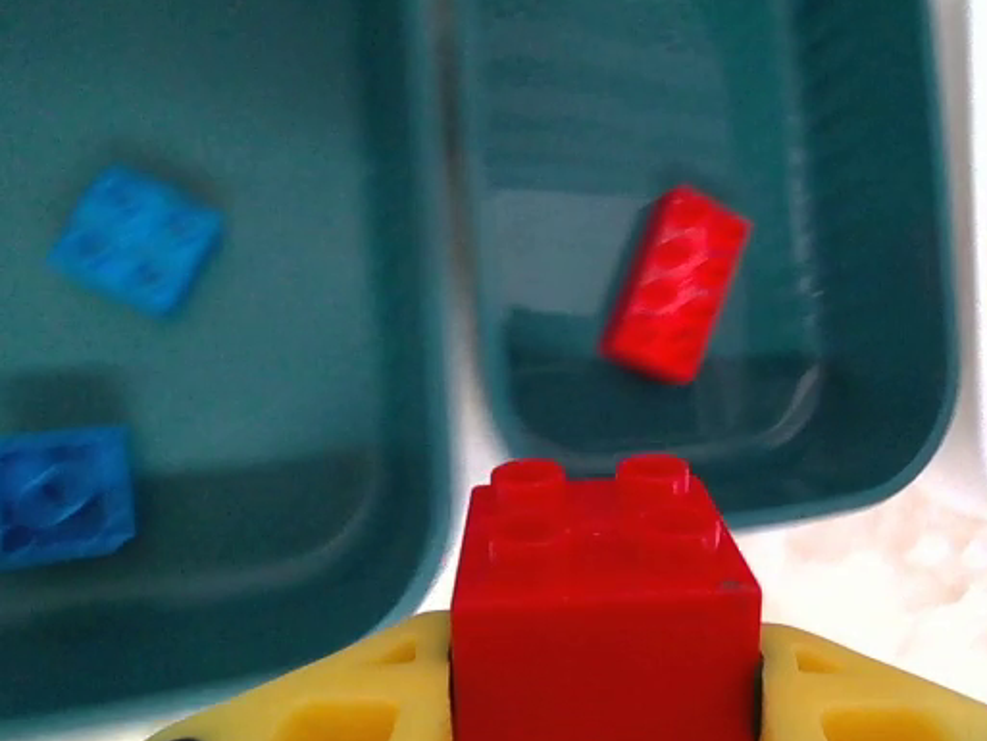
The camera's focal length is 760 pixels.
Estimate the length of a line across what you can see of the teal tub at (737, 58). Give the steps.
Actual size: about 16.1 cm
Edge pixels: (473, 231), (945, 198)
Size in pixels = sqrt((945 - 473)^2 + (231 - 198)^2) = 473 px
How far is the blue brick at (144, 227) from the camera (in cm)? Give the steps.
Actual size: about 3.4 cm
Edge pixels: (109, 293), (168, 185)
Size in pixels = sqrt((168 - 109)^2 + (293 - 185)^2) = 123 px
Distance from the camera = focal length * actual size / size in pixels = 760 * 3.4 / 123 = 21.0 cm
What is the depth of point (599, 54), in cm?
28.1
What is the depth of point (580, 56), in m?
0.28
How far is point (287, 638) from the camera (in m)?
0.20
